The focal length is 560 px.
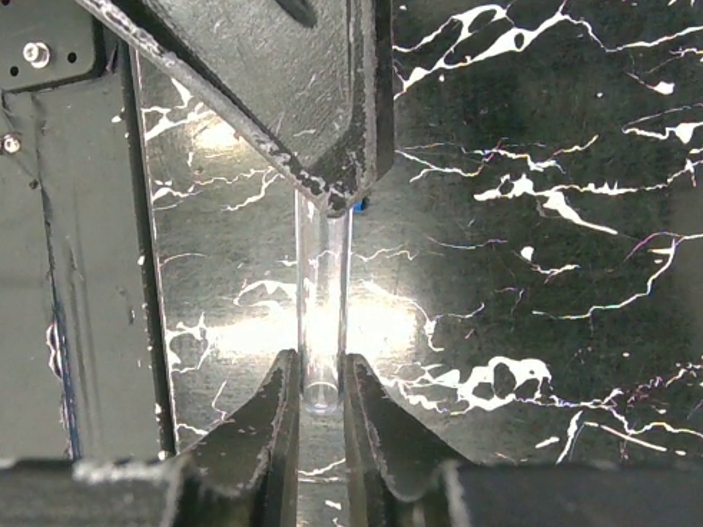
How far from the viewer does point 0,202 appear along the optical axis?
1.080 ft

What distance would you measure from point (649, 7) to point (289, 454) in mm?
256

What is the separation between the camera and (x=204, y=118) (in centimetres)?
30.1

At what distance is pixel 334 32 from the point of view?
3.75 inches

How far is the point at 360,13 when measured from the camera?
94 millimetres

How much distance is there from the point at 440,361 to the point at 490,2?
0.560 ft

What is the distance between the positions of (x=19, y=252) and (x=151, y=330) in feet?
0.321

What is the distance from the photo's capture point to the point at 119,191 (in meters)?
0.313

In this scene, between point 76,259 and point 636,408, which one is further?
point 76,259

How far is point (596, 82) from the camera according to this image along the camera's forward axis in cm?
25.7

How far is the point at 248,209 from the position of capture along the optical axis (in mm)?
298

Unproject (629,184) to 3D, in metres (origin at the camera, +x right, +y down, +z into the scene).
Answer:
(0.124, -0.035, 0.256)

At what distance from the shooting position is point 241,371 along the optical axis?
302 mm

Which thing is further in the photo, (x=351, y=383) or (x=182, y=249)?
(x=182, y=249)

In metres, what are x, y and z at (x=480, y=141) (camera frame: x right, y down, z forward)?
(0.060, -0.057, 0.270)

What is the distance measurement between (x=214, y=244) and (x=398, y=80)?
0.127 meters
